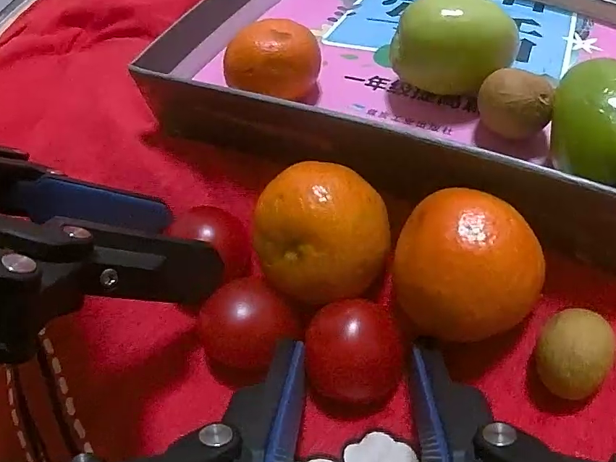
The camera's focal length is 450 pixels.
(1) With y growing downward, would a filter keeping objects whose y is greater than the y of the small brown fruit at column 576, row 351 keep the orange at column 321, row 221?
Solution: no
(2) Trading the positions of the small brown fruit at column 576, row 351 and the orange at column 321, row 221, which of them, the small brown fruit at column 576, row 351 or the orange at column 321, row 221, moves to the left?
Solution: the small brown fruit
